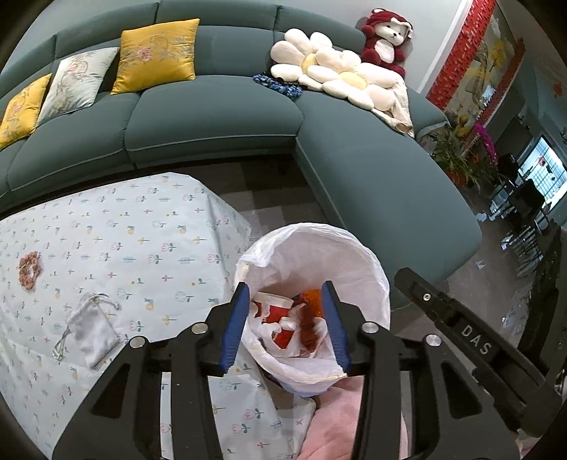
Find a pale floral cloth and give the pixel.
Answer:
(117, 241)

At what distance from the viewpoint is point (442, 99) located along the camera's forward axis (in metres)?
1.210

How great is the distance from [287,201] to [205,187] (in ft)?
2.194

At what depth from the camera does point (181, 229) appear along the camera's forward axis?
33.8 cm

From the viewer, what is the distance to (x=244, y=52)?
90.1 cm

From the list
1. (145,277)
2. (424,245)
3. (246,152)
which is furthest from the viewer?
(246,152)

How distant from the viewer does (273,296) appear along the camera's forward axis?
17.31 inches

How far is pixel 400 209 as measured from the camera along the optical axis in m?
0.598

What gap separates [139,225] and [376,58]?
5.684ft

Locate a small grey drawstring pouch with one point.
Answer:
(92, 333)

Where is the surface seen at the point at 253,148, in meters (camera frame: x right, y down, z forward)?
(-0.127, -0.333, 0.843)

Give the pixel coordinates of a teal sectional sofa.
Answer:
(220, 113)

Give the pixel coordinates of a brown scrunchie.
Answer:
(30,268)

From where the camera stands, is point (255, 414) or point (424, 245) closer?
point (255, 414)

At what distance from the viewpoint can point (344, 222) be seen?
0.635 meters

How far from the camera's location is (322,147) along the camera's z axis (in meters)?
0.731

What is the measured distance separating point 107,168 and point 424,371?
0.957 meters

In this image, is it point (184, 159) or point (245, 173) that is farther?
point (245, 173)

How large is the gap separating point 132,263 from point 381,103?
1278 millimetres

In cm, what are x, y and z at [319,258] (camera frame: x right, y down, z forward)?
(7.0, 5.7, 43.2)

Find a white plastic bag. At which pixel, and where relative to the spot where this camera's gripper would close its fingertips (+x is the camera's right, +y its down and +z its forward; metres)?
[368, 262], offset (0.150, 0.022, 0.234)

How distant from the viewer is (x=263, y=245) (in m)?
0.322
